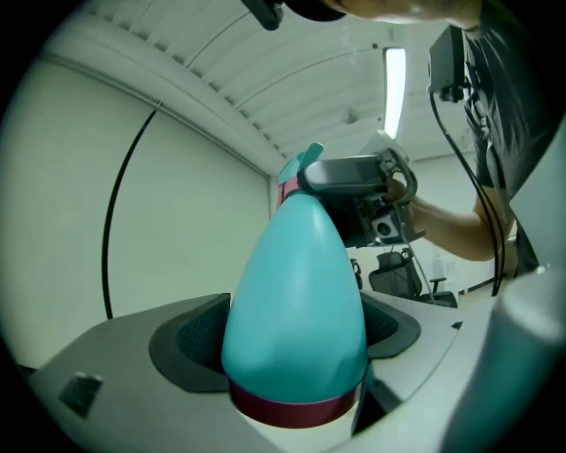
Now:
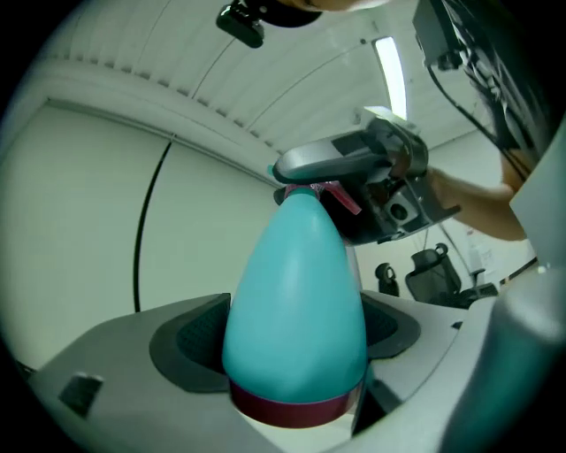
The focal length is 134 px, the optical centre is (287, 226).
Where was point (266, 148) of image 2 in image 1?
[254, 130]
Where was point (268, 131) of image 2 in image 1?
[259, 113]
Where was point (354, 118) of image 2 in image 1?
[347, 116]
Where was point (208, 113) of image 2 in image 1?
[200, 85]
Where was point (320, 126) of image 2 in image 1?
[312, 118]
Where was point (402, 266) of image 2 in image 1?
[367, 264]
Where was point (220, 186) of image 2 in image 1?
[201, 163]
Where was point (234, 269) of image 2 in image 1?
[208, 251]
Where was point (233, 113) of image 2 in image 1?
[226, 89]
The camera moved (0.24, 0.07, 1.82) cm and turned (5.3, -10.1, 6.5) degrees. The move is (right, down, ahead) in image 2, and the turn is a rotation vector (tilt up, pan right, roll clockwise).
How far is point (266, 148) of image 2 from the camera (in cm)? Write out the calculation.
Match in image 1: (254, 130)
Lens distortion: too large to triangulate
Estimated depth ≈ 167.6 cm
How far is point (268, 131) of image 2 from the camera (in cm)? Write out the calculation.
Match in image 1: (259, 113)
Lens distortion: too large to triangulate
Estimated depth ≈ 149.2 cm
